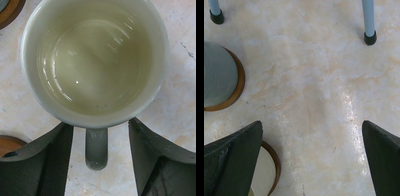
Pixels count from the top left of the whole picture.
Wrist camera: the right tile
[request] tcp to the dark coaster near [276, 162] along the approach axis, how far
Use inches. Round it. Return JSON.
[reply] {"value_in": 1}
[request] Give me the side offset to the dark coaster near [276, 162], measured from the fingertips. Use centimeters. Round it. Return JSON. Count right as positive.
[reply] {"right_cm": -6}
